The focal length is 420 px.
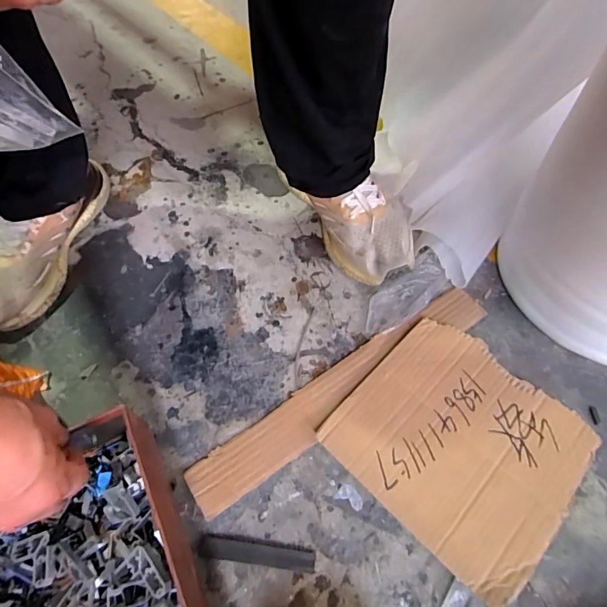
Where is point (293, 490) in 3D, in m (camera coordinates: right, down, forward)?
(-0.010, 0.192, 0.433)

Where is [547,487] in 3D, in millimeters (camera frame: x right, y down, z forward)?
(244, 184, 421)

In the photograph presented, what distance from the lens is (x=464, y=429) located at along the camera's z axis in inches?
17.75

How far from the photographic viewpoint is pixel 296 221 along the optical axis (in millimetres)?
628

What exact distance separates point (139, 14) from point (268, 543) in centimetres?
113.8

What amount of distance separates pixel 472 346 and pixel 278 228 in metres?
0.312

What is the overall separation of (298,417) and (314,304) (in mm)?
151

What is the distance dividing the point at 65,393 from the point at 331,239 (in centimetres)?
38.5

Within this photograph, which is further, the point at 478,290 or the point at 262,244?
the point at 262,244

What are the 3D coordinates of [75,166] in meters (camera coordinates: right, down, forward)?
(-0.286, -0.171, 0.528)

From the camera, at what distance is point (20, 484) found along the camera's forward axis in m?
0.288

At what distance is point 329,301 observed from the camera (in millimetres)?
548

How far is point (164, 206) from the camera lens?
0.655 metres

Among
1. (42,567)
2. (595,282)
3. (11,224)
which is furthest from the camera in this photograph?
(11,224)

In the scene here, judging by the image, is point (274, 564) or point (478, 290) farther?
point (478, 290)

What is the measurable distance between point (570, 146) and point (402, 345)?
0.869ft

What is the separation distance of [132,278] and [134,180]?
0.658ft

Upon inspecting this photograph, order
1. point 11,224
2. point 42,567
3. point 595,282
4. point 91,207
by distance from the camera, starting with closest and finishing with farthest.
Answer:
1. point 42,567
2. point 595,282
3. point 11,224
4. point 91,207

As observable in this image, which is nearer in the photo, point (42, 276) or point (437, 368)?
point (437, 368)

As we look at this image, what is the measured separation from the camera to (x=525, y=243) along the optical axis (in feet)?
1.638

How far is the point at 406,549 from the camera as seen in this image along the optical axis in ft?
1.319

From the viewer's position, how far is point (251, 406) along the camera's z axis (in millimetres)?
480

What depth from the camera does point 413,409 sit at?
46.0cm
